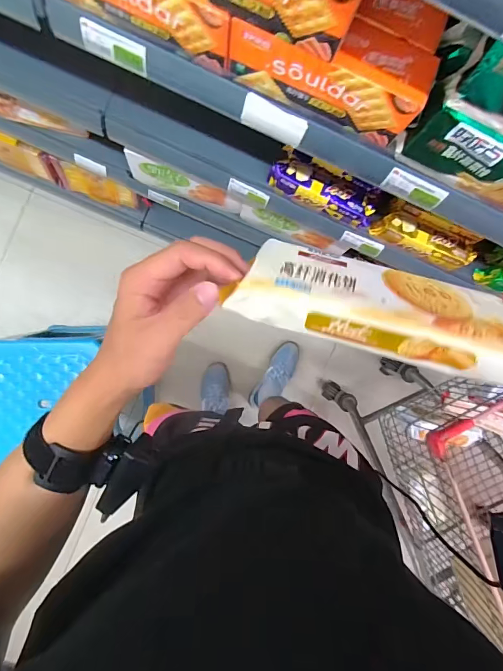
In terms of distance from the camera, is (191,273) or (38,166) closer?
(191,273)

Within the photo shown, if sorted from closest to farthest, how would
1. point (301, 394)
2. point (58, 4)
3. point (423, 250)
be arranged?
point (58, 4), point (423, 250), point (301, 394)

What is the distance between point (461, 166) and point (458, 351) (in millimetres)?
323

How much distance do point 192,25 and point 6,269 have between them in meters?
1.105

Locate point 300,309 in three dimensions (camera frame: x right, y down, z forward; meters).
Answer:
(0.032, -0.017, 0.249)

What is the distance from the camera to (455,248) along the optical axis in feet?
2.237

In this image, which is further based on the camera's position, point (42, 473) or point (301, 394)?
point (301, 394)

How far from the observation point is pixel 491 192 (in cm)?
46.9

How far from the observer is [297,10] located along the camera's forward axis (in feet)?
1.106

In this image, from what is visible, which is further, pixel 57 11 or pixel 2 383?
pixel 2 383

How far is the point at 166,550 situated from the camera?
38.7 cm

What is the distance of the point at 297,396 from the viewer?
1.342 meters

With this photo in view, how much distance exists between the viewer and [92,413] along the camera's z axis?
0.284m

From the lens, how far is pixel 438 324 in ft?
0.779

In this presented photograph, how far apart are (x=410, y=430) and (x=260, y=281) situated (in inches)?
30.78

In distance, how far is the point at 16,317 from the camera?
1275 mm

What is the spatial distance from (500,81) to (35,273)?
133.2 centimetres

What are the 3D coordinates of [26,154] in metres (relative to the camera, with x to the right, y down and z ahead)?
(-0.594, -0.478, 1.016)

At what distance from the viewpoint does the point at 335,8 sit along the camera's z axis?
32.6cm

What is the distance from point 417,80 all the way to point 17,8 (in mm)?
468

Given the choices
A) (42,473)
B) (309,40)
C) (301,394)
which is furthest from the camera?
(301,394)

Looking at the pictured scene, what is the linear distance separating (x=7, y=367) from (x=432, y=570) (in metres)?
1.088

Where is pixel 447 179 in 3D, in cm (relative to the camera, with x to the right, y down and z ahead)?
(24.2, -19.4, 47.8)
